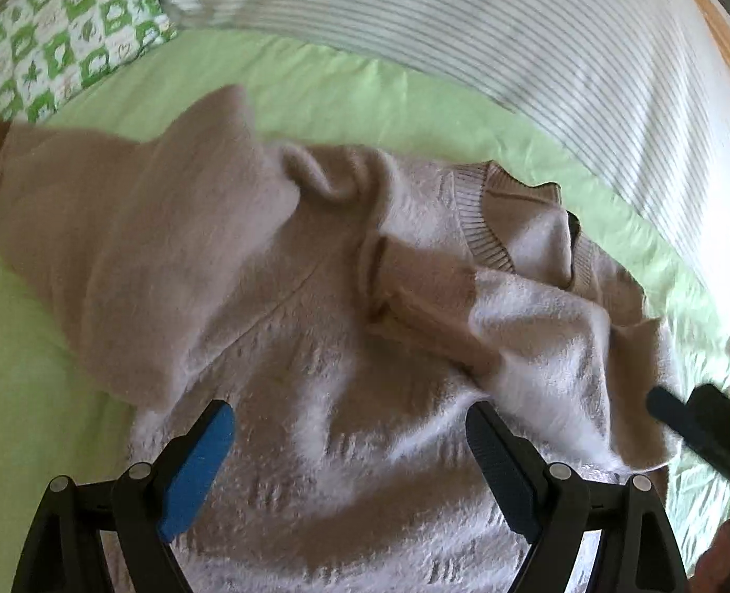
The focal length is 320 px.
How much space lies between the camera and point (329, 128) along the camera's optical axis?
0.209m

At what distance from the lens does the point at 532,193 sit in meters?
0.212

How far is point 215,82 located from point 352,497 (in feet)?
0.971

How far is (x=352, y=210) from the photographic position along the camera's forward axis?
0.580ft

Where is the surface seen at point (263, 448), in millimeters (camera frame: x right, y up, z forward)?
(-46, -69, 132)

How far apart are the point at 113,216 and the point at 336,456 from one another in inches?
7.34

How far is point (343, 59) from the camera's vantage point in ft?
0.765

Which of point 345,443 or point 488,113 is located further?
point 488,113

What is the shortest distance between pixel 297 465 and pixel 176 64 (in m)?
0.321

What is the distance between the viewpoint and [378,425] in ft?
0.487

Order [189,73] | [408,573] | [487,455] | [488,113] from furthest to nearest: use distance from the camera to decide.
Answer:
1. [488,113]
2. [189,73]
3. [408,573]
4. [487,455]

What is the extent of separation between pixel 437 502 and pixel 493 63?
0.345 m

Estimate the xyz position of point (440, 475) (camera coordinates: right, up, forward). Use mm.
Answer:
(39, -90, 145)

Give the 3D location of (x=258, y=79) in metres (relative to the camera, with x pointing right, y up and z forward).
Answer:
(-0.083, 0.176, 0.208)

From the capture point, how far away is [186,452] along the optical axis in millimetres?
71

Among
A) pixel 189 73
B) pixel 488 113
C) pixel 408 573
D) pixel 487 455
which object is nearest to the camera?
pixel 487 455

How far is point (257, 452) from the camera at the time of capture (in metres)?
0.130

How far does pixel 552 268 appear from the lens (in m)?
0.212

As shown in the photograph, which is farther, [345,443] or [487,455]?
[345,443]

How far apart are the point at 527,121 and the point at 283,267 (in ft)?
0.894

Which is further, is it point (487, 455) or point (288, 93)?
point (288, 93)

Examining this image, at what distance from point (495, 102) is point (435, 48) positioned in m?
0.077

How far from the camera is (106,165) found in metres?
0.157
